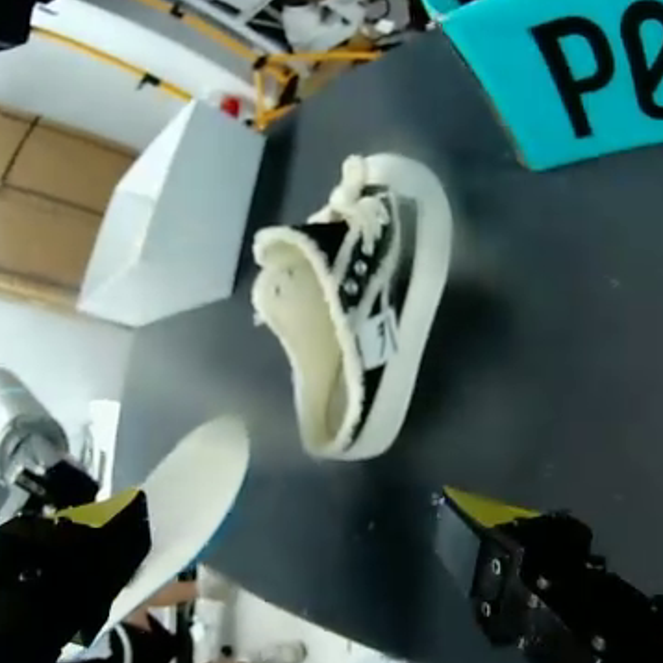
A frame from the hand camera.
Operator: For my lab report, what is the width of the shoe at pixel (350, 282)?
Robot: The shoe at pixel (350, 282): about 14.1 cm.
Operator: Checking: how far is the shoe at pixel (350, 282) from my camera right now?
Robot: Roughly 24.4 cm from the viewpoint.
